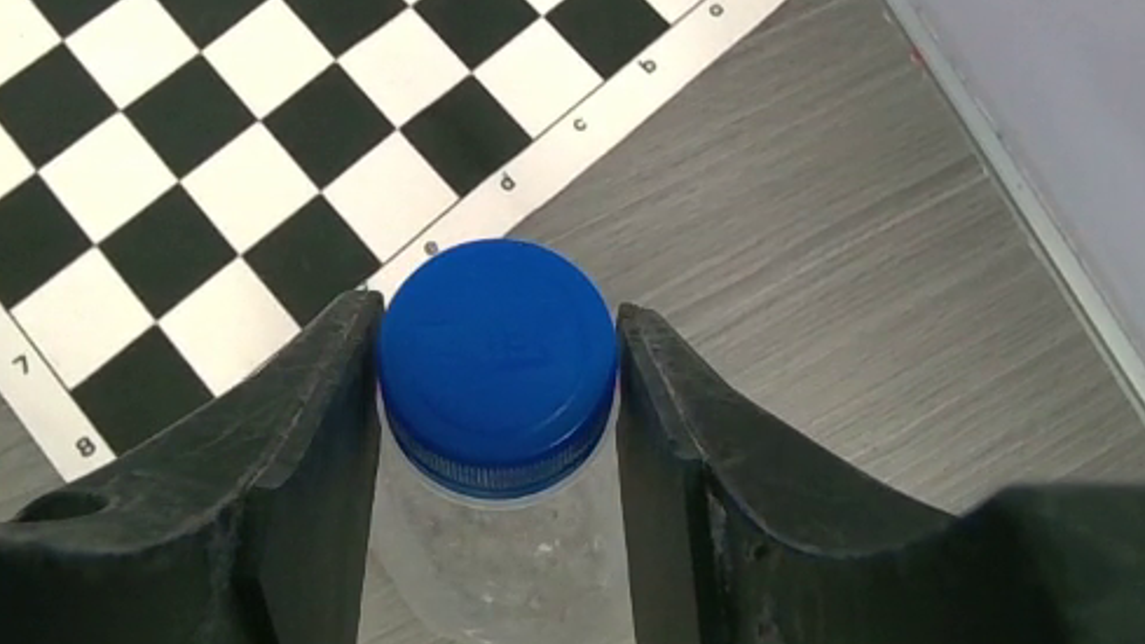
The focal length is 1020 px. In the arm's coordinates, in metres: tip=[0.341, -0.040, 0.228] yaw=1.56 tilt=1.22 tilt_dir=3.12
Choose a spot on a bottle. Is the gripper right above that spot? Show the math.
Bottle: pixel (481, 560)
Going straight down, the gripper lands at: (497, 328)
Offset right in the image ≈ -0.004 m
Offset up in the image ≈ -0.031 m
Image right, in the arm's axes = (cos(yaw), sin(yaw)) = (cos(1.56), sin(1.56)) = (0.011, 1.000)
Image up, in the arm's axes = (-sin(yaw), cos(yaw)) = (-1.000, 0.011)
Move = offset right * image right + offset up * image up = -0.004 * (0.011, 1.000) + (-0.031) * (-1.000, 0.011) = (0.031, -0.004) m
New position = tip + move = (0.341, -0.040) + (0.031, -0.004) = (0.372, -0.044) m
Length of the move = sqrt(0.031^2 + (-0.004)^2) = 0.031 m
Lined up (within 0.02 m)? 0.031 >= 0.02, so no
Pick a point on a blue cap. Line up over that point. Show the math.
Blue cap: pixel (495, 345)
Going straight down, the gripper lands at: (497, 328)
Offset right in the image ≈ -0.001 m
Offset up in the image ≈ -0.007 m
Image right, in the arm's axes = (cos(yaw), sin(yaw)) = (cos(1.56), sin(1.56)) = (0.011, 1.000)
Image up, in the arm's axes = (-sin(yaw), cos(yaw)) = (-1.000, 0.011)
Move = offset right * image right + offset up * image up = -0.001 * (0.011, 1.000) + (-0.007) * (-1.000, 0.011) = (0.007, -0.001) m
New position = tip + move = (0.341, -0.040) + (0.007, -0.001) = (0.348, -0.041) m
Length of the move = sqrt(0.007^2 + (-0.001)^2) = 0.007 m
Already lined up (within 0.02 m)? 0.007 < 0.02, so yes
